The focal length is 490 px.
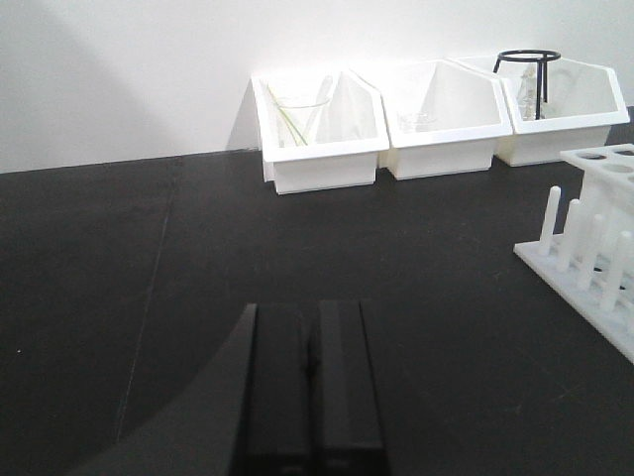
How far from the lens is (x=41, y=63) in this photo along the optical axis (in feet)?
2.365

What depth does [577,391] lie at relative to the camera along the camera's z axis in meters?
0.322

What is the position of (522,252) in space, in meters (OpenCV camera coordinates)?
(0.204, 0.033, 0.464)

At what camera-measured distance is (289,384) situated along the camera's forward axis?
84mm

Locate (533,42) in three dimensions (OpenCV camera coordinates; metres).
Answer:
(0.377, -0.290, 0.817)

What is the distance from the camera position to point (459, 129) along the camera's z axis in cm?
61.6

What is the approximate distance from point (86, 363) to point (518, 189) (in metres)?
0.506

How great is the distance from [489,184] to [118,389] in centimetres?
48.3

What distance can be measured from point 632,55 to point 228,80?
0.696m

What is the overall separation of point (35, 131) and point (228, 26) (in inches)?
13.36

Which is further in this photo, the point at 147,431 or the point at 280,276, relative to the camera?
the point at 280,276

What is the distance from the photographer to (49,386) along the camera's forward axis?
35.8cm

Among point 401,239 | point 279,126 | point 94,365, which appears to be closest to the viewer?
point 94,365

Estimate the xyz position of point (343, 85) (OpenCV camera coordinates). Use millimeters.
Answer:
(58, -202, 756)

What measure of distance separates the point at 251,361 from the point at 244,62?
0.729 m

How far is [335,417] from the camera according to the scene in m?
0.076

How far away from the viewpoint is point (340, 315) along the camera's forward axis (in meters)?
0.104

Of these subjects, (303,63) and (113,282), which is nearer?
(113,282)

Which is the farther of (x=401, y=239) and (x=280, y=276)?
(x=401, y=239)

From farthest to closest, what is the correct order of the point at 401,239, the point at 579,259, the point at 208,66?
the point at 208,66
the point at 401,239
the point at 579,259

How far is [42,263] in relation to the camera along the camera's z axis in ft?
1.700

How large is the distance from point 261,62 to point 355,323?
71.9 cm

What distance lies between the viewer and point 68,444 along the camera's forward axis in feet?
1.019
